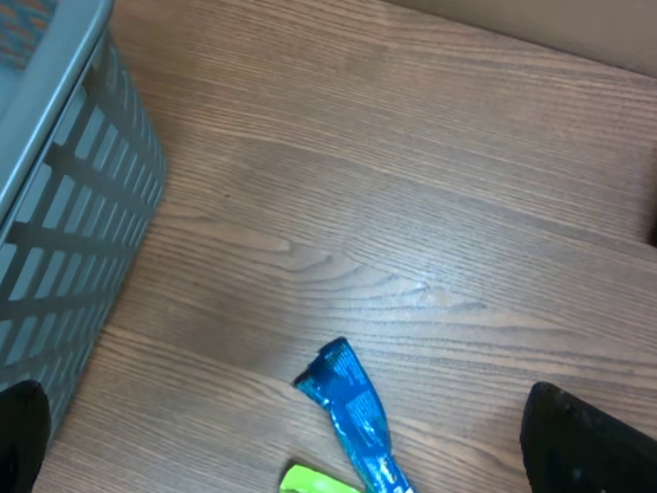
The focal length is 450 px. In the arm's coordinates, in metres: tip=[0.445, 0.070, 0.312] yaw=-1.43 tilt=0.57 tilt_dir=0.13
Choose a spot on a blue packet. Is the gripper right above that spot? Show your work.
Blue packet: at (334, 381)
Spot straight below the gripper: (275, 327)
Gap right in the picture ≈ 0.050 m
Gap up in the picture ≈ -0.044 m
Picture right, in the arm's axes = (cos(yaw), sin(yaw)) = (cos(-1.43), sin(-1.43)) = (0.140, -0.990)
Picture up, in the arm's axes = (-sin(yaw), cos(yaw)) = (0.990, 0.140)
Move = gap right · picture right + gap up · picture up = 0.050 · (0.140, -0.990) + (-0.044) · (0.990, 0.140) = (-0.037, -0.056) m
Target = tip + move = (0.445, 0.070) + (-0.037, -0.056) = (0.408, 0.014) m
Distance to move = √((-0.037)² + (-0.056)²) = 0.067 m
Lined up (within 0.02 m)? 0.067 ≥ 0.02, so no
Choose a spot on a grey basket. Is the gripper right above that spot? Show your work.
Grey basket: at (0, 161)
Spot straight below the gripper: (275, 327)
Gap right in the picture ≈ -0.089 m
Gap up in the picture ≈ 0.066 m
Picture right, in the arm's axes = (cos(yaw), sin(yaw)) = (cos(-1.43), sin(-1.43)) = (0.140, -0.990)
Picture up, in the arm's axes = (-sin(yaw), cos(yaw)) = (0.990, 0.140)
Move = gap right · picture right + gap up · picture up = -0.089 · (0.140, -0.990) + 0.066 · (0.990, 0.140) = (0.053, 0.097) m
Target = tip + move = (0.445, 0.070) + (0.053, 0.097) = (0.498, 0.167) m
Distance to move = √(0.053² + 0.097²) = 0.111 m
Lined up (within 0.02 m)? 0.111 ≥ 0.02, so no
